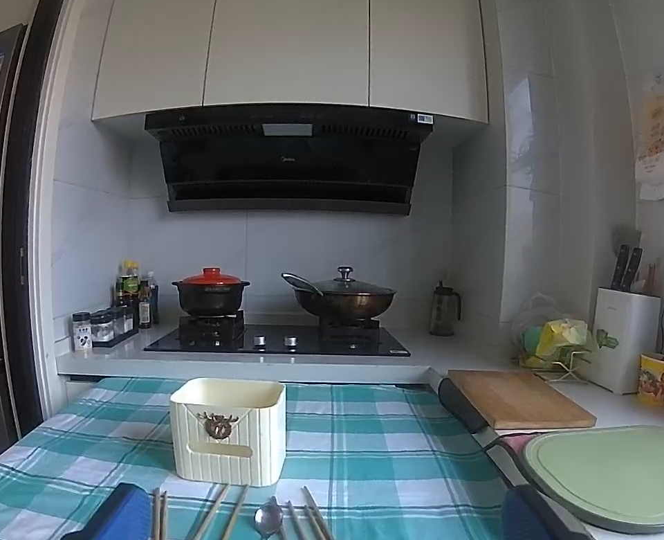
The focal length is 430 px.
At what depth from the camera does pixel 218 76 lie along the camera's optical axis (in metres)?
1.198

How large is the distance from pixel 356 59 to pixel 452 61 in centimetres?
31.0

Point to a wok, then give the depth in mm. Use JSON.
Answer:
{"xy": [343, 297], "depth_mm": 1220}

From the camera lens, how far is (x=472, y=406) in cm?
73.7

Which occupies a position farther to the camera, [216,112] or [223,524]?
[216,112]

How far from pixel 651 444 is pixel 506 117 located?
3.140 feet

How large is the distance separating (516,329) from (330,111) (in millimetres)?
829

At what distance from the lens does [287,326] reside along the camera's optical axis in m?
1.524

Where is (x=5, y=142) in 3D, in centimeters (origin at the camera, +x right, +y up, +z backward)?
(-88.9, 41.4, -89.6)

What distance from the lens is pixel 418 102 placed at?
123.8cm

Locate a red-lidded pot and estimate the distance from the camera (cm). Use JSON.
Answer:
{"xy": [211, 293], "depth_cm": 126.5}

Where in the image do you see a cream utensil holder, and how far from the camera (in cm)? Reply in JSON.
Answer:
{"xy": [229, 430], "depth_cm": 54.2}

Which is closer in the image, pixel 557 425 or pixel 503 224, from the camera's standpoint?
pixel 557 425

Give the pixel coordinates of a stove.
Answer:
(277, 338)

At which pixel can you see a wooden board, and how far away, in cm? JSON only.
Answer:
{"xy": [519, 401], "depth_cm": 71.9}

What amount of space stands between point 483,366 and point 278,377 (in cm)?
53.5

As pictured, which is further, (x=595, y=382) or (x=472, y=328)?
(x=472, y=328)

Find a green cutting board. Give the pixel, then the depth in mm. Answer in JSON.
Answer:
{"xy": [616, 477], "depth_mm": 423}

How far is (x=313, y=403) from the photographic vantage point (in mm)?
907

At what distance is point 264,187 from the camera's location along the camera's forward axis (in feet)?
4.853

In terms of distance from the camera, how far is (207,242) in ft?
5.203

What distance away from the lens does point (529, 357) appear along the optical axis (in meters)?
1.021

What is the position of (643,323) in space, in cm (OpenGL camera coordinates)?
(75.1, -8.6, -82.1)
